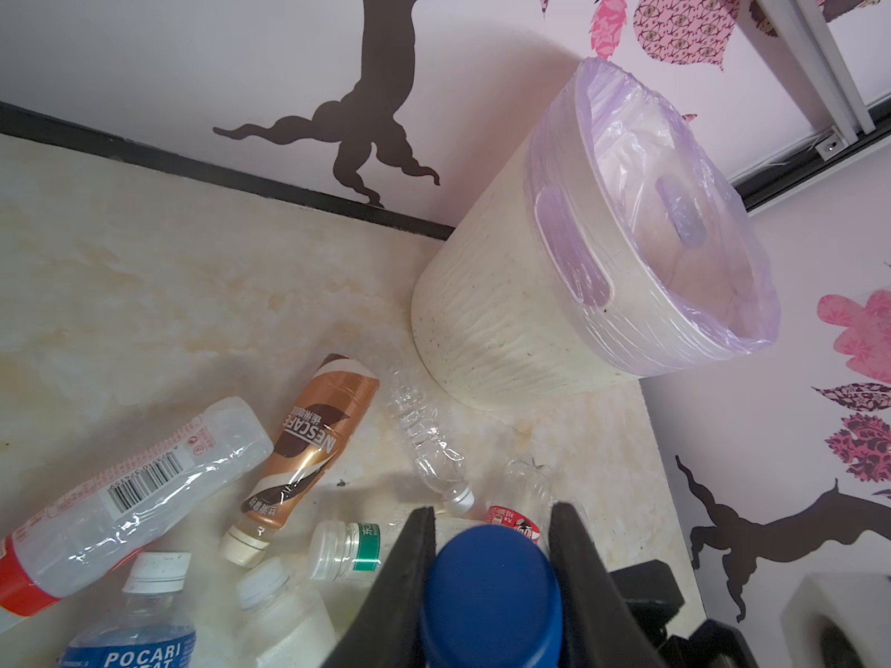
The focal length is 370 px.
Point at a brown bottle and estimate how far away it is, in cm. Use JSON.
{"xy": [331, 407], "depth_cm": 32.3}
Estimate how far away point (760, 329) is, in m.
0.31
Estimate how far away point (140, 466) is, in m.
0.25
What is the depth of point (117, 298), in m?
0.31
